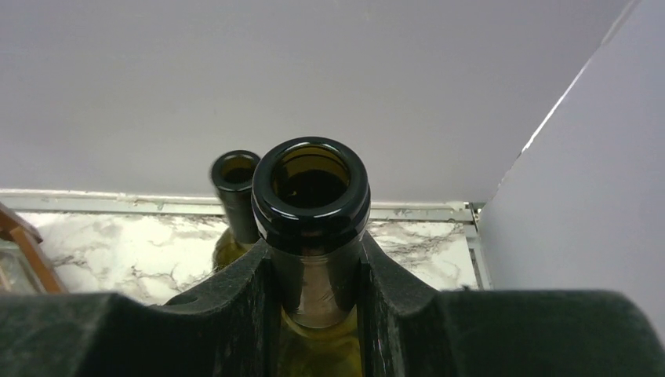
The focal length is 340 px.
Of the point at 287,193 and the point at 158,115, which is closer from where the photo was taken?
the point at 287,193

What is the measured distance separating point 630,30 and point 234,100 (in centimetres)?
37.7

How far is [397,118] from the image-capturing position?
39.7 cm

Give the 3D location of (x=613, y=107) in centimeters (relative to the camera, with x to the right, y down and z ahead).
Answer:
(25.3, -7.6, 30.4)

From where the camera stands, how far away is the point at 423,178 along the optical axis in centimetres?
49.1

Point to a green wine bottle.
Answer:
(312, 206)

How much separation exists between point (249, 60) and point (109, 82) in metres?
0.153

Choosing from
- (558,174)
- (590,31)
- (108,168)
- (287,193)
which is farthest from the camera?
(108,168)

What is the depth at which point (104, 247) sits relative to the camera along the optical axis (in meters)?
0.459

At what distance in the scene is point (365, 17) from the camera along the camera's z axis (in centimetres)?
29.9

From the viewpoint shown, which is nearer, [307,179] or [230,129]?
[307,179]

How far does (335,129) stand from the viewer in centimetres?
41.0

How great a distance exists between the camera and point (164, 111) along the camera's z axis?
15.16 inches

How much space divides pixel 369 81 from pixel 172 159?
28.0 centimetres

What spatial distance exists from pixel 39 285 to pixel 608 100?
0.628 meters

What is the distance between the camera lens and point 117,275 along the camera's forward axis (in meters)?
0.438

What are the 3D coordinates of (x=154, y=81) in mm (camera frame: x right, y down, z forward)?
(-187, -113, 350)

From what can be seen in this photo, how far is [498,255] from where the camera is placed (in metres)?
0.491
